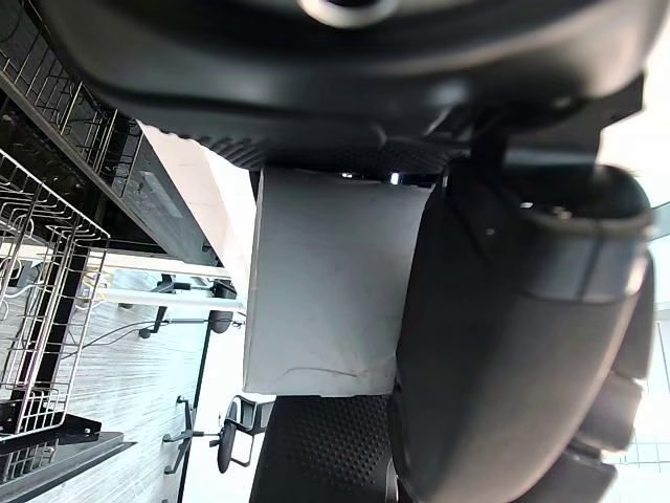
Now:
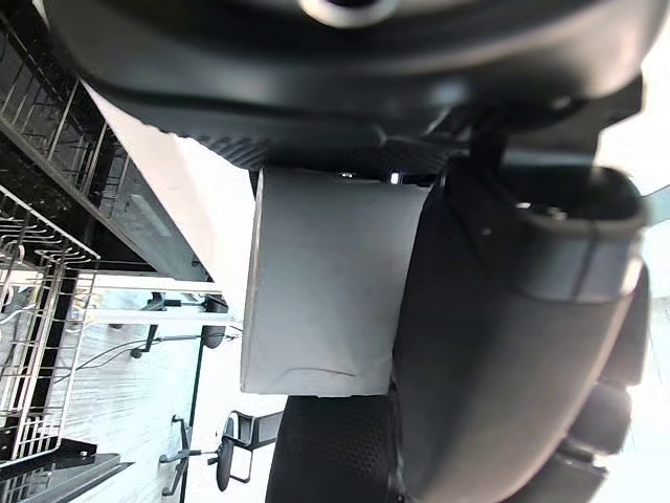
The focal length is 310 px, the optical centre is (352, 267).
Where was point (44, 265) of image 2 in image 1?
[54, 241]
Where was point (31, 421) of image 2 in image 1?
[37, 396]
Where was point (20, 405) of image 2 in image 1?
[26, 378]
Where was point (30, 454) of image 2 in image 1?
[34, 428]
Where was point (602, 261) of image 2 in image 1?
moved
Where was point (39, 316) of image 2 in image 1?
[48, 292]
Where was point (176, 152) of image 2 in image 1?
hidden
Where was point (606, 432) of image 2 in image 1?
moved
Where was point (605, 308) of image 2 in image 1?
on the gripper
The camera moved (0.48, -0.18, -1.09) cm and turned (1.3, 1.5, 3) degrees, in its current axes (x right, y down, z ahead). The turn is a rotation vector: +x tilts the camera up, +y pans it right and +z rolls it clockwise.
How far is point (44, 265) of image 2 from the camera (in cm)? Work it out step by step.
Match in image 1: (54, 241)
Lens distortion: small
With the camera's turn undone = (54, 241) rotated by (-1.3, -1.5, -3) degrees = (38, 264)
Shift in x = 38 - 44 = -6 px, too small to triangulate
Depth ≈ 53.7 cm
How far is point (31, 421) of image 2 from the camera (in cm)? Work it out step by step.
Match in image 1: (37, 396)
Lens distortion: too large to triangulate
Depth ≈ 47.0 cm
